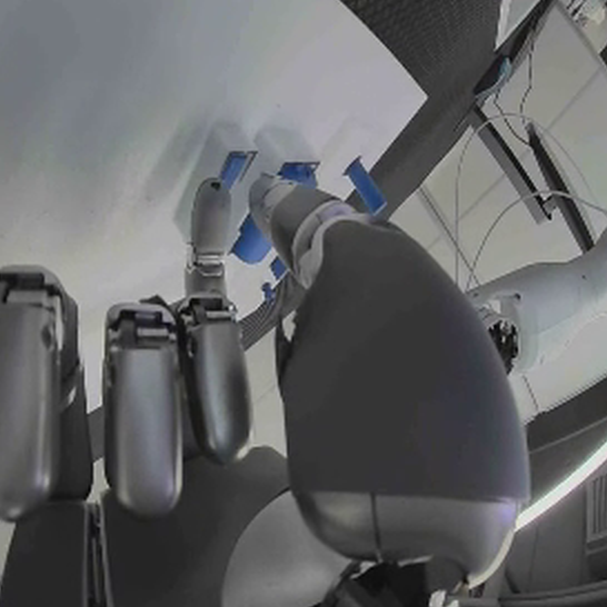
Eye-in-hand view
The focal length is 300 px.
From where this photo was taken, how far away is the point at (x=92, y=252)? Give it in millimetres. A rough figure will do.
=> 110 millimeters
Work out how far the point at (x=158, y=116) is from the camera's viewpoint. Give it in millimetres. A rough figure will do.
=> 88 millimeters
I'd like the distance from the camera to the point at (x=385, y=16). Give it in millimetres. A rough figure will do.
=> 139 millimeters
Let me check the distance from the point at (x=385, y=16) to the point at (x=92, y=252). Give it in millimetres. A rough figure will do.
=> 188 millimeters
How much farther off is the point at (x=436, y=63) than the point at (x=90, y=201)? Give it in millimetres. A rough figure will do.
=> 159 millimeters
Report the depth value at the point at (x=314, y=118). Give it in millimetres. A rough figure will do.
=> 167 millimeters
Range to the point at (x=98, y=276)? Give it in millimetres. A rough figure will do.
=> 126 millimeters
